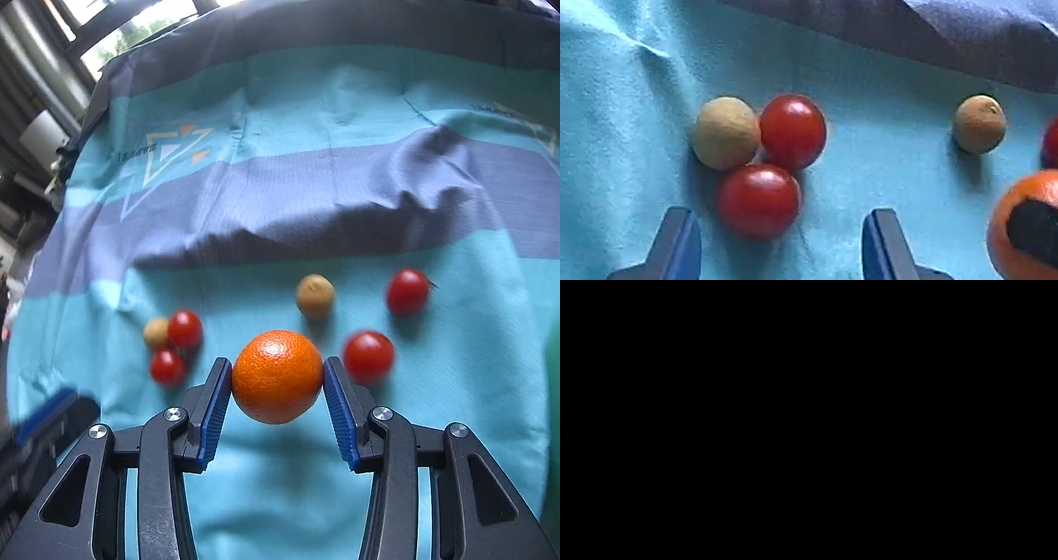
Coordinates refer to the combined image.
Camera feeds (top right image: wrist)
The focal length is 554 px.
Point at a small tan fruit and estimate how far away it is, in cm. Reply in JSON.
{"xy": [728, 133], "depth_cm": 19.4}
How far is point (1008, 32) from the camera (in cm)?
27.3
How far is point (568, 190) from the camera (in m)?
0.16
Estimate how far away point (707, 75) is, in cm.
21.8
